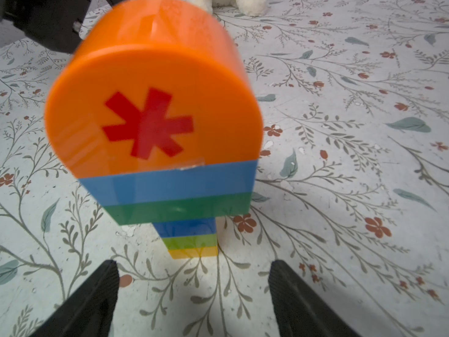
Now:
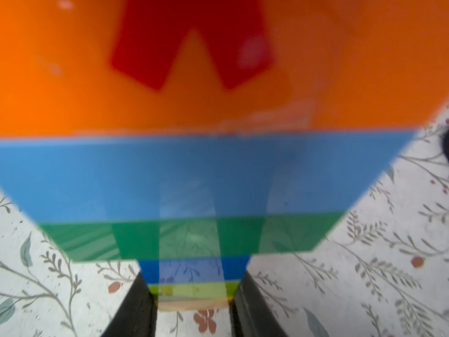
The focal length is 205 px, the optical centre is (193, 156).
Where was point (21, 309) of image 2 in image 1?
[21, 276]
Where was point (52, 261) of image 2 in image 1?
[68, 232]
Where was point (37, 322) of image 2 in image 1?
[31, 296]
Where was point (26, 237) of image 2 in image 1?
[53, 202]
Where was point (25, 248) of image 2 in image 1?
[48, 213]
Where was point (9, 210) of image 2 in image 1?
[47, 174]
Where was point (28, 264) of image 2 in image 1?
[45, 230]
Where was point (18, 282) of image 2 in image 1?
[30, 245]
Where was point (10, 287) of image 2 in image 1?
[21, 248]
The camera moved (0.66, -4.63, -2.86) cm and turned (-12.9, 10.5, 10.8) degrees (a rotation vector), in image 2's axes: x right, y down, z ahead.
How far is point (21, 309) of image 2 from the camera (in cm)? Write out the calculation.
Same point in image 1: (21, 276)
Lens distortion: small, but non-square pixels can throw off triangulation
Estimated depth ≈ 17.1 cm
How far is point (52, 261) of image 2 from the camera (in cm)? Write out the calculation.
Same point in image 1: (68, 232)
Lens distortion: small, but non-square pixels can throw off triangulation
Estimated depth ≈ 18.4 cm
